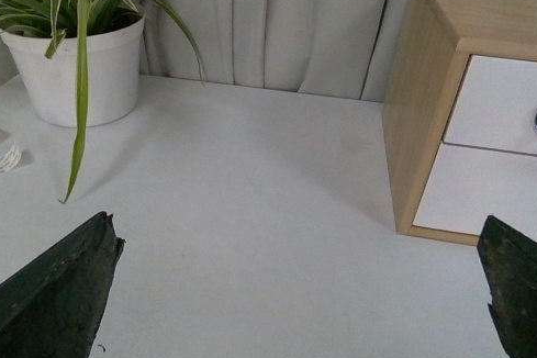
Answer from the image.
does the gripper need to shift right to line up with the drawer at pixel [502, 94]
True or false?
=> True
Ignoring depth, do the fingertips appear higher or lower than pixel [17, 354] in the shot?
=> Higher
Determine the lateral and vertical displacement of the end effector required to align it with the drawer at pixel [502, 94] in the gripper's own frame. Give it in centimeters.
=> 19.0 cm to the right, 7.1 cm down
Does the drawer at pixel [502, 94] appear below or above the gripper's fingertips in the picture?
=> Above
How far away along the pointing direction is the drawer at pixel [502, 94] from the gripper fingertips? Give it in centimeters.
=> ~24.4 cm
